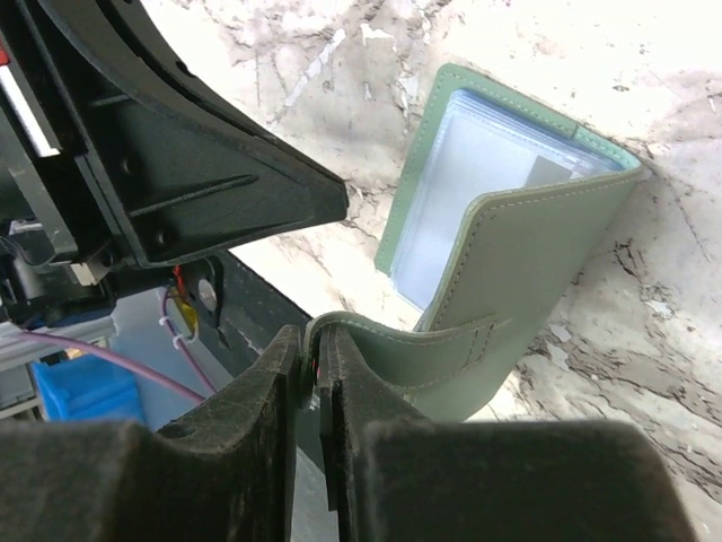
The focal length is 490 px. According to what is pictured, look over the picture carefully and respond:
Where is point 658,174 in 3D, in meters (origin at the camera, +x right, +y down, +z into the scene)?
(0.093, -0.030, 0.157)

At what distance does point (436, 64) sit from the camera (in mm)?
204

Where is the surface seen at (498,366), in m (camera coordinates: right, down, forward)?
(0.052, 0.036, 0.189)

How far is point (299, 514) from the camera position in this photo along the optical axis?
42.0 cm

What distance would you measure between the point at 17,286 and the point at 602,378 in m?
0.40

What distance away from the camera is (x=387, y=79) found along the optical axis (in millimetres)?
224

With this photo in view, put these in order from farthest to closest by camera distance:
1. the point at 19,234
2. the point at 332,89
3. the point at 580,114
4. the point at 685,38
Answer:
the point at 19,234, the point at 332,89, the point at 580,114, the point at 685,38

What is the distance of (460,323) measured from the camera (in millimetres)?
151

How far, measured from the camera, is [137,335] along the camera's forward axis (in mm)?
669

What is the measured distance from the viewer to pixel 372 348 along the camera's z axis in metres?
0.14

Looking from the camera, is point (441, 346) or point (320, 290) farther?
point (320, 290)

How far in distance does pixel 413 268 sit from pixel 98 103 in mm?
141

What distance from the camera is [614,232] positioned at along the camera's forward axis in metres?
0.17

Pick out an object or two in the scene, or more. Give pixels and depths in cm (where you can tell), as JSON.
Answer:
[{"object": "grey rectangle", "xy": [555, 172]}, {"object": "green strap", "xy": [417, 344], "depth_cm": 14.2}]

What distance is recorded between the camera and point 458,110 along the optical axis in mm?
192

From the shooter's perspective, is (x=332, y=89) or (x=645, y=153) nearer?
(x=645, y=153)

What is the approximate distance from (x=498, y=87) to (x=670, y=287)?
0.09m

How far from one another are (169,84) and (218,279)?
25.2 centimetres
